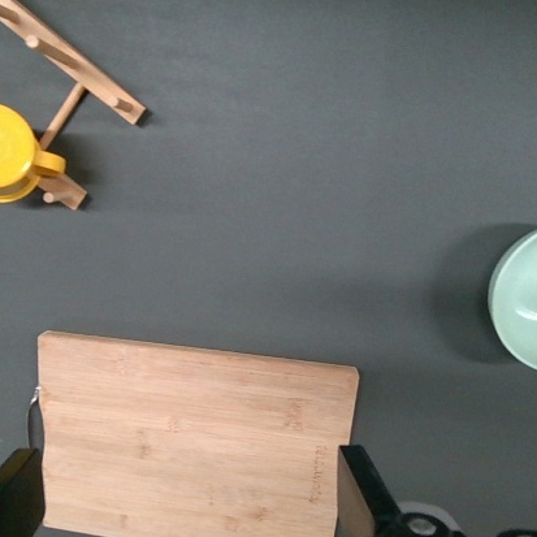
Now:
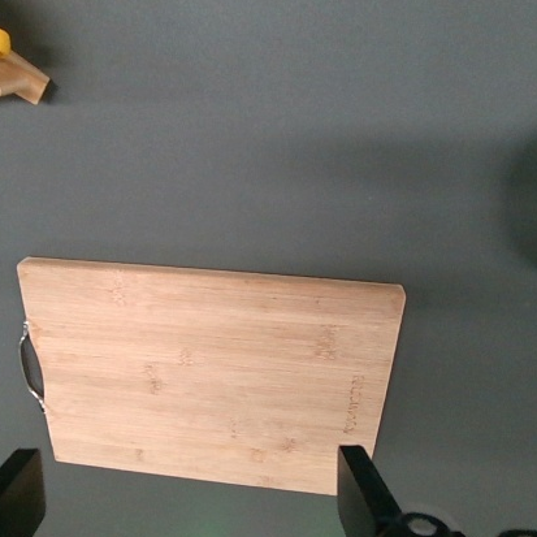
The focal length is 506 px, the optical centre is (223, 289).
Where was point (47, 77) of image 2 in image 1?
[85, 191]
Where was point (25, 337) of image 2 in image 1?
[34, 401]
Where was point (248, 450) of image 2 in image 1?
[224, 518]
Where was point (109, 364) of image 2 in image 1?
[106, 429]
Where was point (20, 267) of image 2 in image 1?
[40, 338]
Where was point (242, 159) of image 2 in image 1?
[230, 260]
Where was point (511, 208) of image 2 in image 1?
[438, 307]
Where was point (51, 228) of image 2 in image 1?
[71, 307]
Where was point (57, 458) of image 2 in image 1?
[47, 523]
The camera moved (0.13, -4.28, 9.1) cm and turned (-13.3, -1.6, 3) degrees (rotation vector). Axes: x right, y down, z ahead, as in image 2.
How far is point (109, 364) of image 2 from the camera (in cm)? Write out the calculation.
Match in image 1: (106, 429)
Lens distortion: small
Corrected for the turn = (106, 429) rotated by (13.3, 1.6, -3) degrees = (129, 313)
Parallax in y = 313 - 364 = -51 px
Pixels from centre = 313 - 289 = 24 px
Depth = (focal length * move down - pixels from centre * move ahead) / parallax = (506 * (-4.28) - 24 * 9.1) / (-51) = (-2165.68 - 218.4) / (-51) = -2384.08 / (-51) = 46.7 cm
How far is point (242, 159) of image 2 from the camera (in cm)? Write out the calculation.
Match in image 1: (230, 260)
Lens distortion: small
Corrected for the turn = (230, 260) rotated by (13.3, 1.6, -3) degrees = (240, 138)
Parallax in y = 138 - 159 = -21 px
Pixels from centre = 138 - 289 = -151 px
Depth = (focal length * move down - pixels from centre * move ahead) / parallax = (506 * (-4.28) - (-151) * 9.1) / (-21) = (-2165.68 - (-1374.1)) / (-21) = -791.58 / (-21) = 37.7 cm
